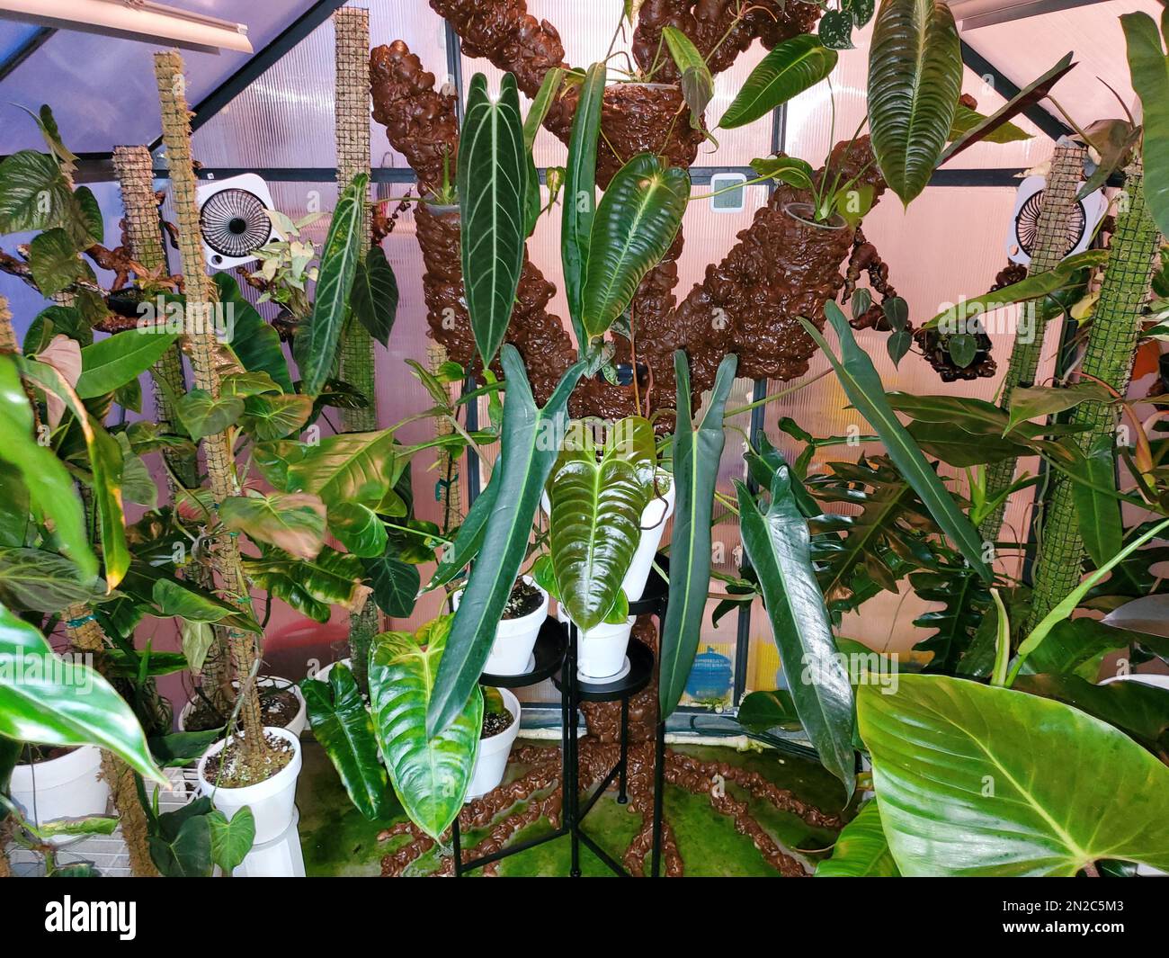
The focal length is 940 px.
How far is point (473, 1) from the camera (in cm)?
174.9
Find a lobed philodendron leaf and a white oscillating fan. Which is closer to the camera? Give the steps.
Lobed philodendron leaf: at (501, 533), depth ≈ 124.9 cm
White oscillating fan: at (234, 219), depth ≈ 213.0 cm
Comparison: 124.9 < 213.0
Closer: lobed philodendron leaf
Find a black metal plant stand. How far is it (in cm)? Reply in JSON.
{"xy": [571, 701], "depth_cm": 183.9}
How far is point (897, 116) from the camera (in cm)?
125.6
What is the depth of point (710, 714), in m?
2.745
